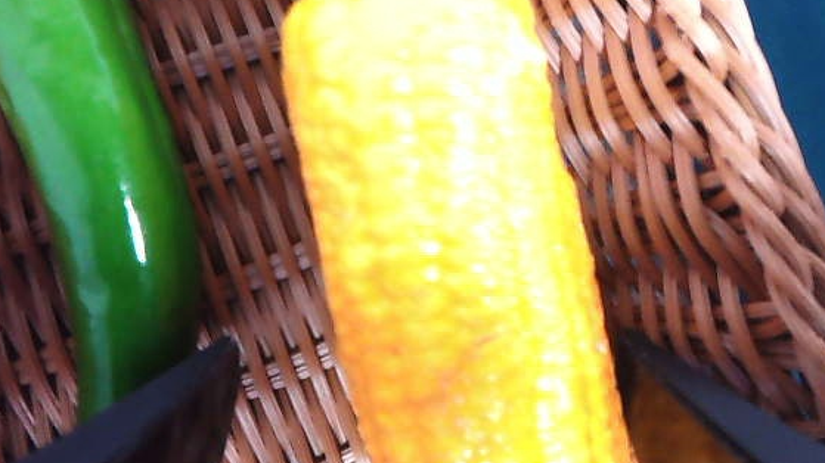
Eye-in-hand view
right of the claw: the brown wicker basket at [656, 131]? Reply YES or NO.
YES
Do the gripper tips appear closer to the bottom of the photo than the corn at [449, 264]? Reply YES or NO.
YES.
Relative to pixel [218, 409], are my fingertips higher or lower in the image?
The fingertips are higher in the image.
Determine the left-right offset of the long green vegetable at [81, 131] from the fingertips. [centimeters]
Just about 5.9cm to the left.
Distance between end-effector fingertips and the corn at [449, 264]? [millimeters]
Something like 33mm.
